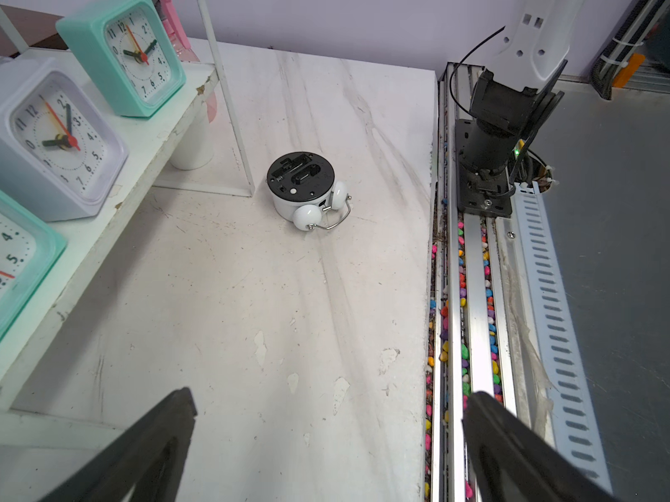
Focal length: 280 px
[request] camera distance: the pebble-filled rail at (x=464, y=325) less than point (x=432, y=171)? (yes/no)
[reply] yes
[request] Please compute the straight-line distance between point (x=53, y=175) and the round twin-bell clock at (x=307, y=186). Roughly is fine.
[reply] 24 centimeters
[request] What distance separates point (x=624, y=23) from point (x=412, y=356)? Roughly is fine.
[reply] 70 centimeters
